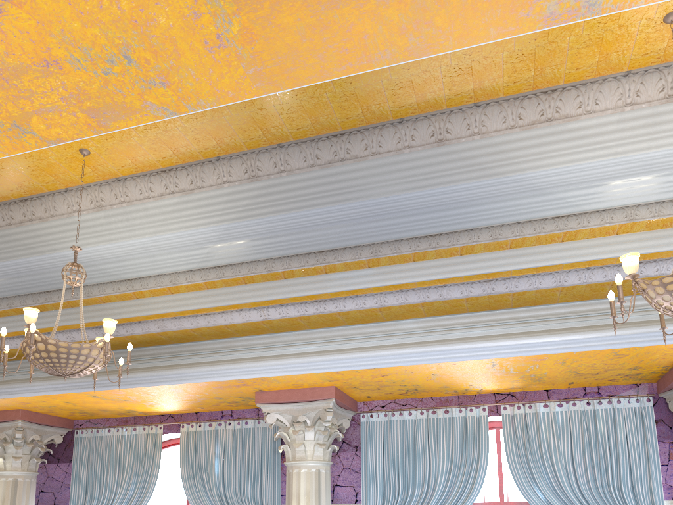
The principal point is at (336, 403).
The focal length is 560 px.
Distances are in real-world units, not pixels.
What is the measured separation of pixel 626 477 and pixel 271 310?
4.52 metres

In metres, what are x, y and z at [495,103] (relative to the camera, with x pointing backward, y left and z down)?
(-4.43, -1.25, -2.36)

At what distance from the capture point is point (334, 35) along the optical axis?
1.78m

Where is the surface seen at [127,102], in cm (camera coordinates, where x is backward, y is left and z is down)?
(-207, 77, -111)

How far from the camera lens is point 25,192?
5688 mm

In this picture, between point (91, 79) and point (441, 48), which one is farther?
point (91, 79)

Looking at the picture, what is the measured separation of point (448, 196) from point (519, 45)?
4.07 feet

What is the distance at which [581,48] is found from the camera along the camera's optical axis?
3.95 m

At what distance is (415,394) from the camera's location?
7.32 meters

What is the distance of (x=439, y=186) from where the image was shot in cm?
478

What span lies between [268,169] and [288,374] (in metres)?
2.13

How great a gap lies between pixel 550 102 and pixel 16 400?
7093mm

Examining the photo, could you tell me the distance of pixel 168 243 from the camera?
5727 mm

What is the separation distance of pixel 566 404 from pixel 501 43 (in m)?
4.26

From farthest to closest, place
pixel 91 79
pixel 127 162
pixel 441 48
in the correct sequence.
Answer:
pixel 127 162 > pixel 91 79 > pixel 441 48

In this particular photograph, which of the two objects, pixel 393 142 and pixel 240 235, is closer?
pixel 393 142

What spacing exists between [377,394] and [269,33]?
568cm

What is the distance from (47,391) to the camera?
282 inches

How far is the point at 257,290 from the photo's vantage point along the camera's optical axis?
19.1 ft

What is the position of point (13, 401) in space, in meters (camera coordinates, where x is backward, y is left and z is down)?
(-7.60, 4.36, -0.03)

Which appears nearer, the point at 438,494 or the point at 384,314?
the point at 384,314

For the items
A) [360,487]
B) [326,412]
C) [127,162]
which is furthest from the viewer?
[360,487]

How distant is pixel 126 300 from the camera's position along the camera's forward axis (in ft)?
20.6
